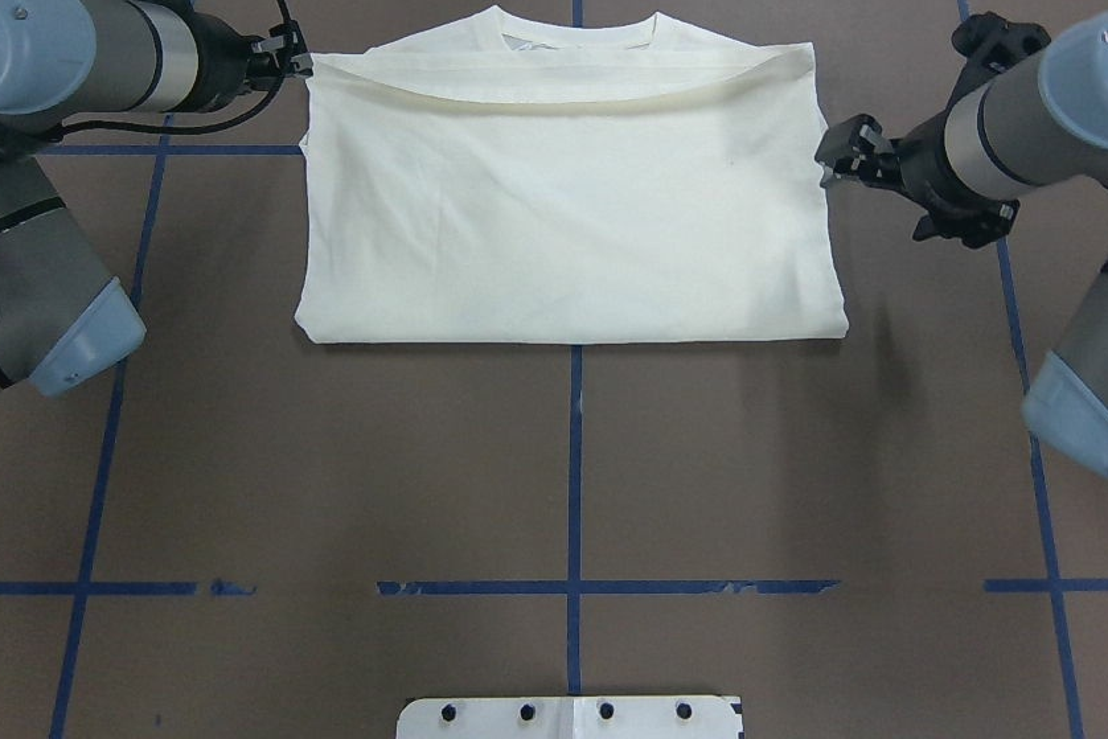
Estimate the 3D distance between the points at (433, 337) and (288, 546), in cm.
20.9
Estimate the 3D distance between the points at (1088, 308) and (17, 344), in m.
0.645
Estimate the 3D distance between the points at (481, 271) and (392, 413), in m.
0.148
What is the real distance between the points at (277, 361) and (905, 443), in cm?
55.6
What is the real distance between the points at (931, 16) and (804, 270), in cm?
33.6
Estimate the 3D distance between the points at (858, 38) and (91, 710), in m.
0.904
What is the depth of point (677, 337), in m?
0.825
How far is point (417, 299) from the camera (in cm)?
82.5
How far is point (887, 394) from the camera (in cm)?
81.9
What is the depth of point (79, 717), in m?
0.717
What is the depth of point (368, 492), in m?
0.787
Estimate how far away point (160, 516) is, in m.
0.771
